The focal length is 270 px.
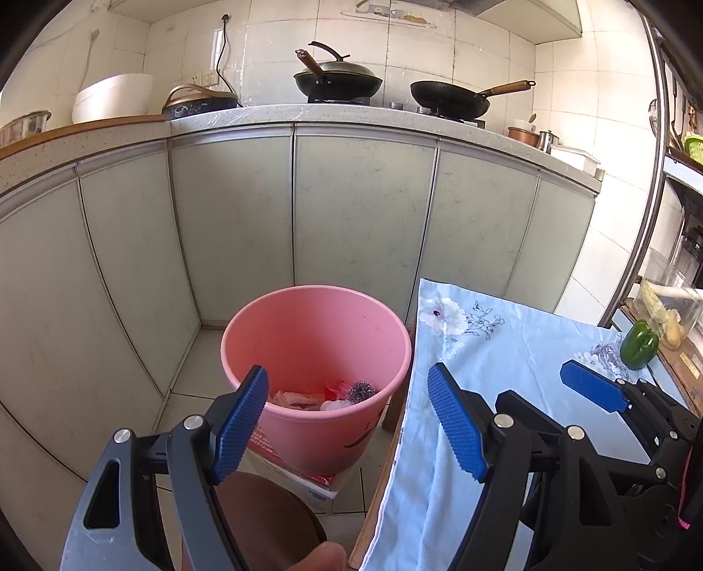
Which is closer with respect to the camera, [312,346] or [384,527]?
[384,527]

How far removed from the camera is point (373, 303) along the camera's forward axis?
1.241ft

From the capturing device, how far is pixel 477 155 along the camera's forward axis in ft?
2.14

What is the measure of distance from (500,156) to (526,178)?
0.437ft

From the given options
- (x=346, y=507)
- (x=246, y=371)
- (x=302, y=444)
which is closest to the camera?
(x=302, y=444)

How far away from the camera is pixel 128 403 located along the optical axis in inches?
17.71

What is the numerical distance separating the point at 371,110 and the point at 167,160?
0.59m

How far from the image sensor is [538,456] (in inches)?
2.40

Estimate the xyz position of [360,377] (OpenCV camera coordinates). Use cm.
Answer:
(1.8, 13.3, 44.3)

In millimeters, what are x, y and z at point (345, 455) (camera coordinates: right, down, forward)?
(-6, 212, 322)

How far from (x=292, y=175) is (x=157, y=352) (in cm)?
62.7

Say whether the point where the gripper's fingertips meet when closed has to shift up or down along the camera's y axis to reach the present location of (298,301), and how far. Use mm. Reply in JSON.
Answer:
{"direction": "up", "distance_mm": 30}

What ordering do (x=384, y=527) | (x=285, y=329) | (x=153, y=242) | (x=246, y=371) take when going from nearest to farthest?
(x=384, y=527) < (x=246, y=371) < (x=285, y=329) < (x=153, y=242)

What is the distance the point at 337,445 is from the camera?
0.28m

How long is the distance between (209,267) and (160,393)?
43.4 centimetres

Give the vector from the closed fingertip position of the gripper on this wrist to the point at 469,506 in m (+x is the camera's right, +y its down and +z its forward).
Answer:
(0.101, 0.140, 0.029)

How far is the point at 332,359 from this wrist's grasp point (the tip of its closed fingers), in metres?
0.33

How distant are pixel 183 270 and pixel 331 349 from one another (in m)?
0.64

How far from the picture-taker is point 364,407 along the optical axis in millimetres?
234

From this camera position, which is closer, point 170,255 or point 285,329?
point 285,329

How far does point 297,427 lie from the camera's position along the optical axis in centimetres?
24.2

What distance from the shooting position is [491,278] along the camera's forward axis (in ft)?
2.96

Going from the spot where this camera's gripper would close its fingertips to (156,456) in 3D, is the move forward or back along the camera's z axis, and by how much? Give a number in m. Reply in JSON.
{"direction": "back", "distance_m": 0.072}

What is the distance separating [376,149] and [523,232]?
23.28 inches

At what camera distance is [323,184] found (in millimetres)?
691

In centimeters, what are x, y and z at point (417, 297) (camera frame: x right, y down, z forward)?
(23.6, -0.3, 92.9)

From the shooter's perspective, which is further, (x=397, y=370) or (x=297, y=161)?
(x=297, y=161)
